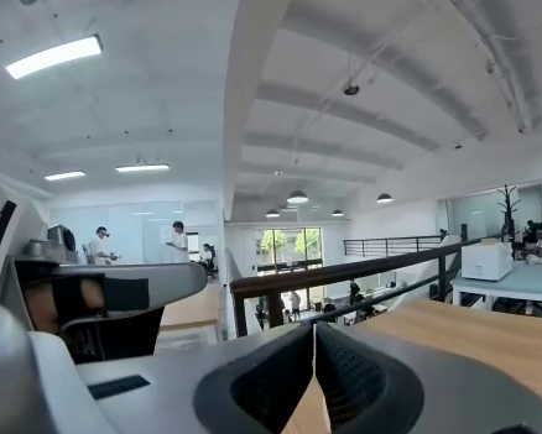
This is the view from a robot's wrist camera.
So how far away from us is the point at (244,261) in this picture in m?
6.50m

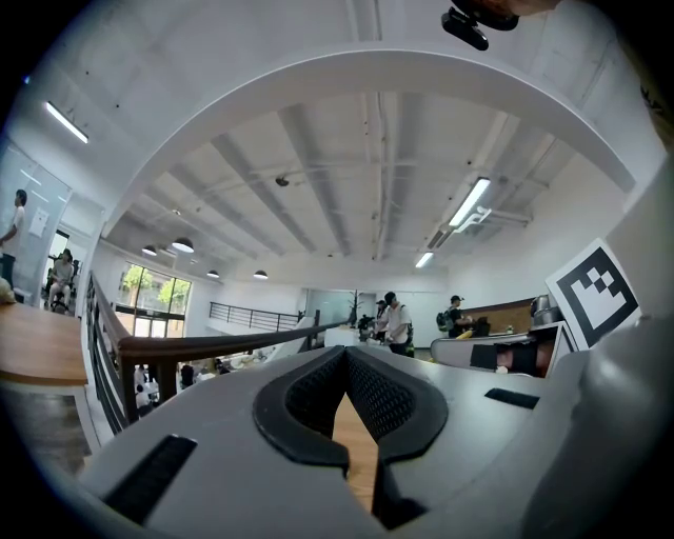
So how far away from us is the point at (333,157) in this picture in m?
2.19m

